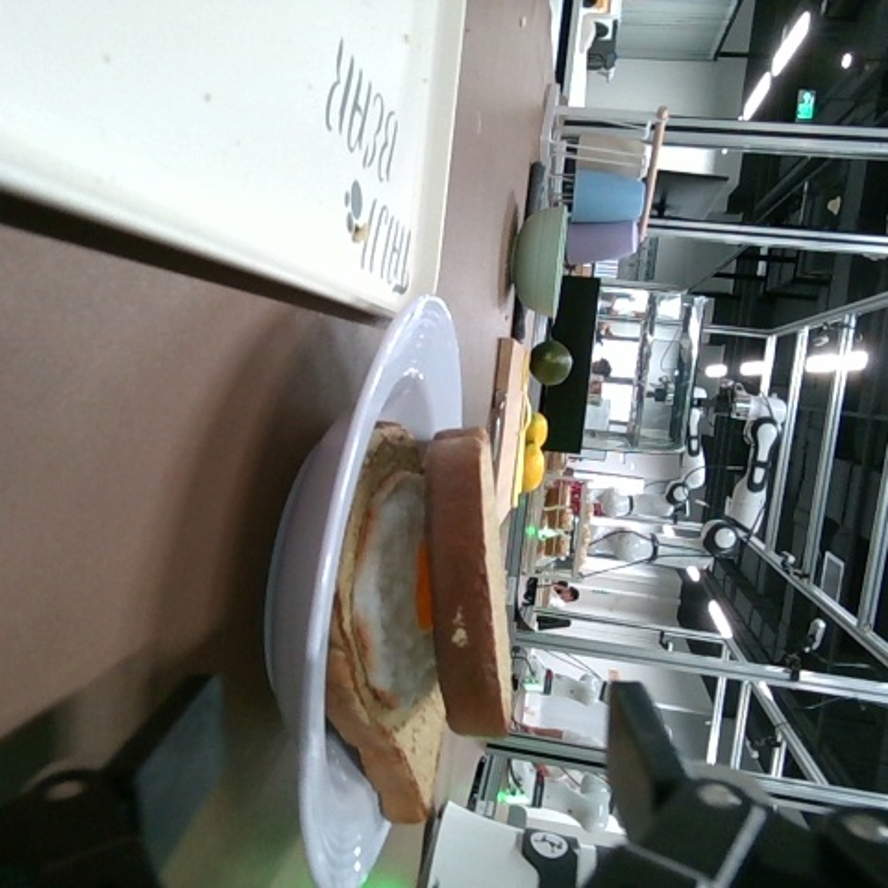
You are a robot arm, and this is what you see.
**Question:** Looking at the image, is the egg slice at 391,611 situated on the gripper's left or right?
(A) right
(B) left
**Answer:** (B) left

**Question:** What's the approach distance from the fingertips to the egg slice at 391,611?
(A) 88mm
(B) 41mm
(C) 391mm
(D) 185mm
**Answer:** (A) 88mm

